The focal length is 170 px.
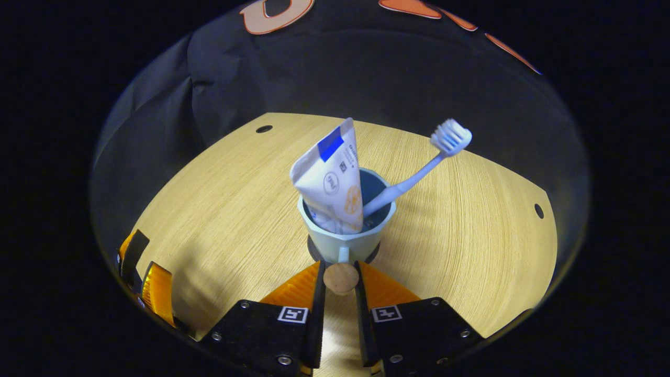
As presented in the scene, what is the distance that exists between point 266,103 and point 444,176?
630mm

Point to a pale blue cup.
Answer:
(345, 243)

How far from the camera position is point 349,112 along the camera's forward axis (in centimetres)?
43.1

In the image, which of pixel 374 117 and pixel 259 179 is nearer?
pixel 259 179

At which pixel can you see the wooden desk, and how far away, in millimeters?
(220, 225), 262 millimeters

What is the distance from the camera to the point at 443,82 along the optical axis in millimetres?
221

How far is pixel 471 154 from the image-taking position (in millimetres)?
332

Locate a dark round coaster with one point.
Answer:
(313,252)

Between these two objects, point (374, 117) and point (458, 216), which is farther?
point (374, 117)

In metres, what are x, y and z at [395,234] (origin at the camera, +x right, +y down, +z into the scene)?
(0.088, 0.070, 0.231)

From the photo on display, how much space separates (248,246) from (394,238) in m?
0.23

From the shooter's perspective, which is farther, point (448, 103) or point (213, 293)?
point (448, 103)

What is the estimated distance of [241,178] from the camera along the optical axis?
34.5 centimetres

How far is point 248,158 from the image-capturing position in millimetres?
391

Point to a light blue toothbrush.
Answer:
[395, 192]

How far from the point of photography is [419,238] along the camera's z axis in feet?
0.73

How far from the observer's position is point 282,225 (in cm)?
25.8

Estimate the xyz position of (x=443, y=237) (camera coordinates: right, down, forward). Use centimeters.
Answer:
(16.9, 8.0, 21.9)

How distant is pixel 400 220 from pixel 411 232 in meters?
0.03

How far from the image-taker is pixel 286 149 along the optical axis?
400 mm

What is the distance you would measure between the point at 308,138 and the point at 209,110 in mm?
494

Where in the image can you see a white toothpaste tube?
(332,180)
